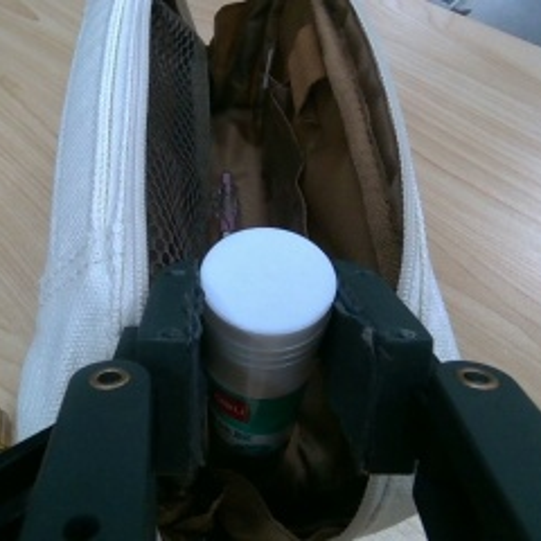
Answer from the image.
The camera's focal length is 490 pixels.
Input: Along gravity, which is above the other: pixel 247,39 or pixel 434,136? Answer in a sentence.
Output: It's pixel 247,39.
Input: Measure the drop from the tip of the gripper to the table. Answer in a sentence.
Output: The tips are 88 mm up.
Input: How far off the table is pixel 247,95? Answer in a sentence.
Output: Its height is 20 mm.
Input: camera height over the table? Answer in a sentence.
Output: The camera is at 186 mm.
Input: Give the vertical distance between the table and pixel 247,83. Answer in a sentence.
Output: Its height is 26 mm.
